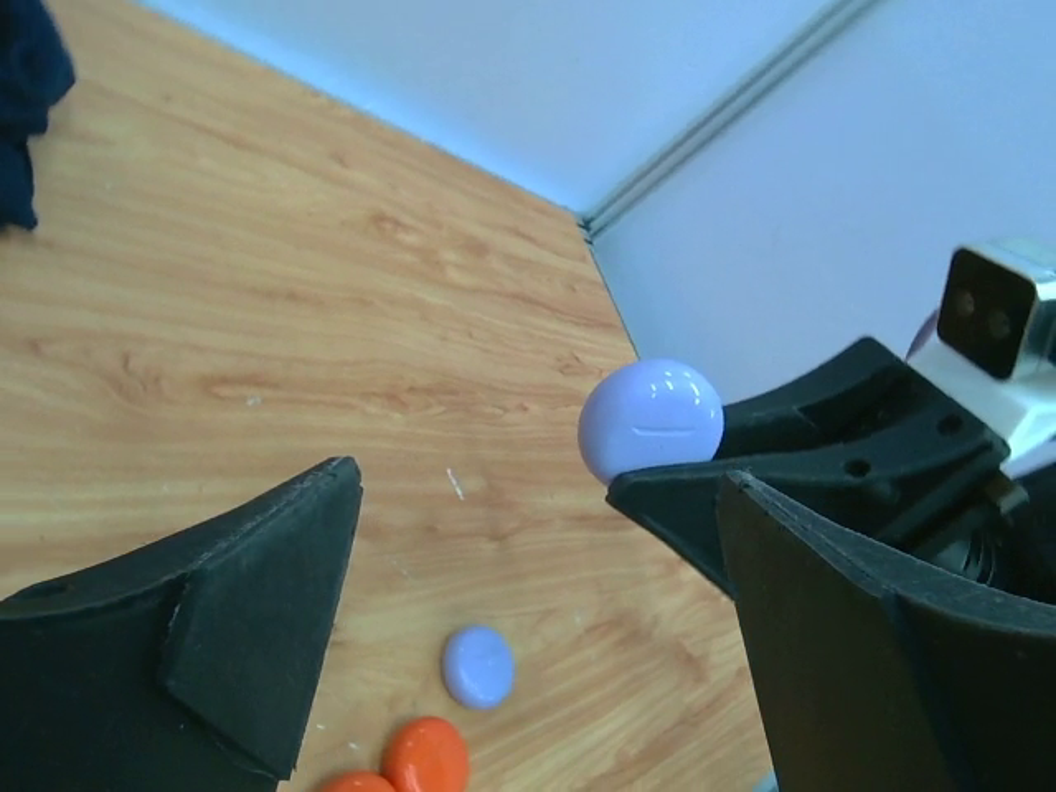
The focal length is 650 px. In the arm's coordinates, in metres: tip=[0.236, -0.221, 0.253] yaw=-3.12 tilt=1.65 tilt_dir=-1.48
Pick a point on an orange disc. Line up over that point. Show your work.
Orange disc: pixel (426, 754)
Going straight down, the gripper lands at: (151, 737)
Gap right in the picture ≈ 0.129 m
Gap up in the picture ≈ 0.018 m (measured parallel to the ground, though from here the point appears below the landing spot)
Picture right, in the arm's axes = (cos(yaw), sin(yaw)) = (cos(-3.12), sin(-3.12)) = (-1.000, -0.022)
Picture up, in the arm's axes = (-sin(yaw), cos(yaw)) = (0.022, -1.000)
Move = gap right × picture right + gap up × picture up = 0.129 × (-1.000, -0.022) + 0.018 × (0.022, -1.000) = (-0.129, -0.021) m
Target = tip + move = (0.236, -0.221) + (-0.129, -0.021) = (0.107, -0.242) m
Distance to move = √((-0.129)² + (-0.021)²) = 0.131 m
Lined up before moving (within 0.02 m)? 0.131 ≥ 0.02, so no
